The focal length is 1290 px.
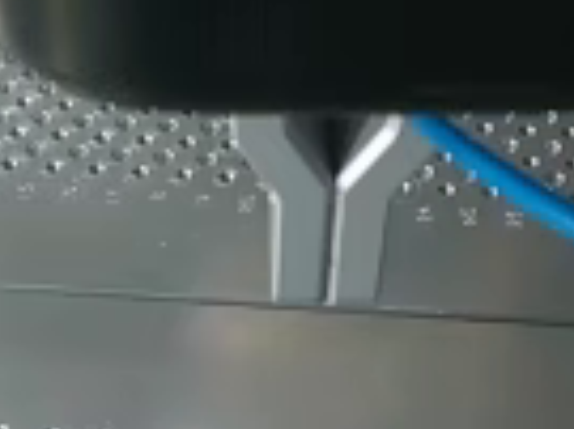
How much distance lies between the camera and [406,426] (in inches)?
20.00

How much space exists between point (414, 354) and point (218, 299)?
0.084 metres

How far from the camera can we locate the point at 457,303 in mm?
548

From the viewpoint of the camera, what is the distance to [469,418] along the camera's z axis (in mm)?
513

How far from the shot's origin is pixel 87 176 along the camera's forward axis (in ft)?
1.911

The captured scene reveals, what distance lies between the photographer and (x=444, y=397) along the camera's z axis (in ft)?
1.699

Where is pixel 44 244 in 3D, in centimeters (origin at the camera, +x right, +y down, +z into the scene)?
(-10.5, 1.3, 55.6)

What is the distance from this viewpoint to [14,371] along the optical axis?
514 millimetres

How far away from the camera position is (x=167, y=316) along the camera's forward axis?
0.535m

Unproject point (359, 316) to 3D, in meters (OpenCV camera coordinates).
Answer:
(0.030, 0.043, 0.540)

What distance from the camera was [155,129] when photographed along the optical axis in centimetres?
60.4

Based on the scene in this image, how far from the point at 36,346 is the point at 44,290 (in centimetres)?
2.8

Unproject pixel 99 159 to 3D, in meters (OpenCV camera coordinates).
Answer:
(-0.086, -0.025, 0.589)

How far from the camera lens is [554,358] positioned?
1.748 feet
